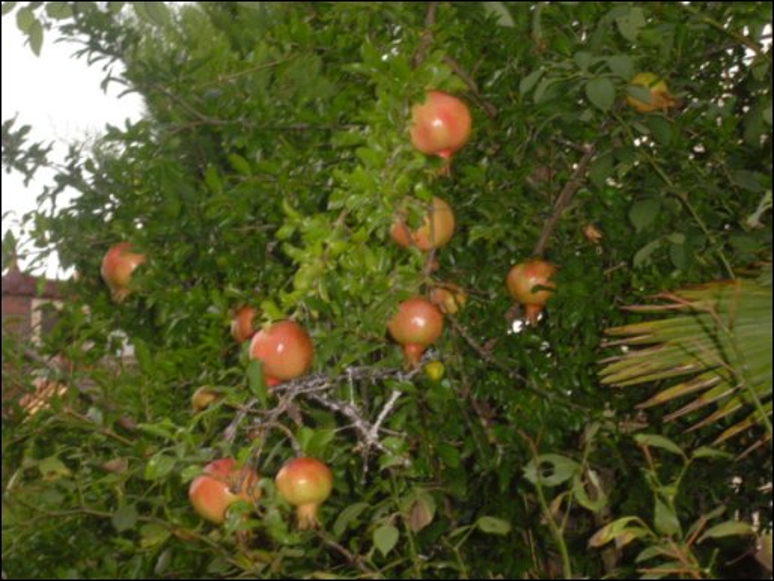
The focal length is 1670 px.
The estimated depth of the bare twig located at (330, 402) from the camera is 7.1 feet.
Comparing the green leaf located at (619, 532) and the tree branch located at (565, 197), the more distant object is the tree branch.
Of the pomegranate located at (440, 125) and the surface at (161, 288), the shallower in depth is the pomegranate located at (440, 125).
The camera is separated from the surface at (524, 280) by 7.9 feet.
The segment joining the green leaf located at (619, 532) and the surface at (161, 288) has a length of 2.8 feet.
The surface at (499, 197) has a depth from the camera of 7.9 feet.
